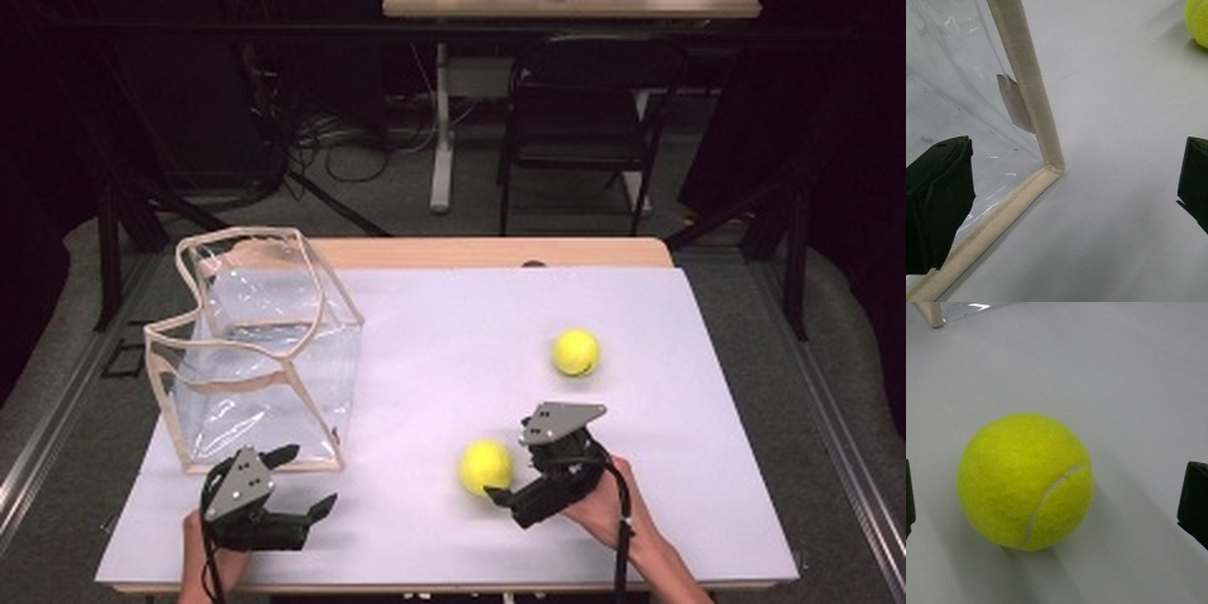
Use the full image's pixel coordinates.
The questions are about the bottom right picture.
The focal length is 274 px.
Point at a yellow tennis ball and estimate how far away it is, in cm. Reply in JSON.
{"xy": [1026, 481], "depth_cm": 10.5}
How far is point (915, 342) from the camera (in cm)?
23.8
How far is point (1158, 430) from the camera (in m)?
0.195
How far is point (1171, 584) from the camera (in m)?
0.144
